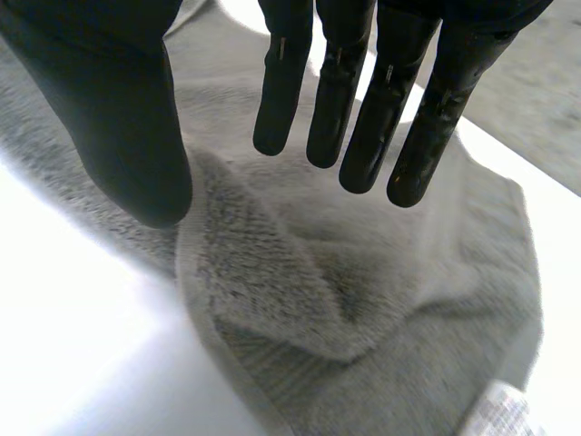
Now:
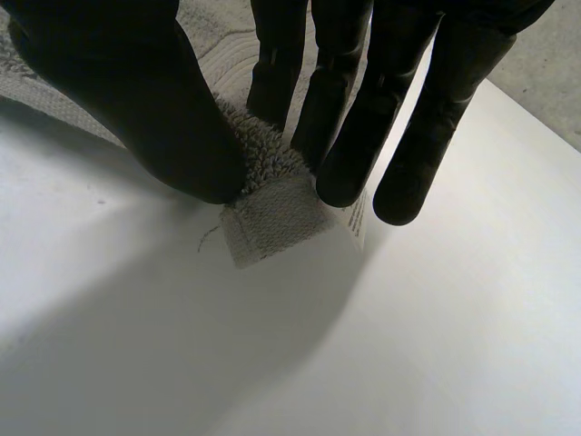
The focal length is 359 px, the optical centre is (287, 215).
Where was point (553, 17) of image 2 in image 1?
out of view
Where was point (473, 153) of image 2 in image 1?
out of view
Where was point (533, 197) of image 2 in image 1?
out of view
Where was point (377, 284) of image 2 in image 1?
out of view
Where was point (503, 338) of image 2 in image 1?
out of view
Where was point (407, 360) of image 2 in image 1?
out of view
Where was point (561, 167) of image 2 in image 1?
out of view
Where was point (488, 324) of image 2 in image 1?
out of view
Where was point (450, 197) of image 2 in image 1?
out of view
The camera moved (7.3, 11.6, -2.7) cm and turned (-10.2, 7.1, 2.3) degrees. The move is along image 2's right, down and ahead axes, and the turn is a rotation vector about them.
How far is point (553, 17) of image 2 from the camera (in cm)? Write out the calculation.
Match in image 1: out of view, so can't triangulate
Estimated depth ≈ 48.1 cm
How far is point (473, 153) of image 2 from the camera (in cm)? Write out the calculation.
Match in image 1: out of view, so can't triangulate
Estimated depth ≈ 31.4 cm
